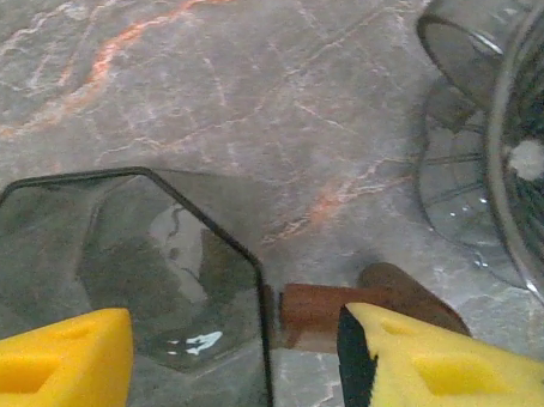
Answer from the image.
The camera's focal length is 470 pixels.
> Operator question: is the smoky octagonal cup at pixel [103, 286] on the right of the gripper?
A. Yes B. No
B
> Tell me the distance from the camera to the smoky octagonal cup at pixel [103, 286].
A. 19cm B. 10cm
B
